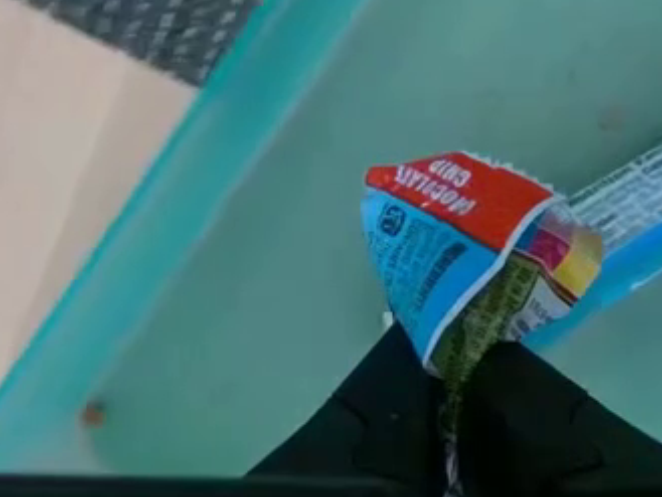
Checking: how far is the surface at [508, 1] from my camera right now? Round it. Tell me briefly. I'd estimate 17 centimetres.
Which one is deeper in the image, the blue granola bar @ [475, 254] or the surface at [304, 29]? Tell me briefly. I'd go with the surface at [304, 29].
Guess how far the surface at [471, 65] is from the lens. Round it. Tell me briefly. 17 centimetres or so.
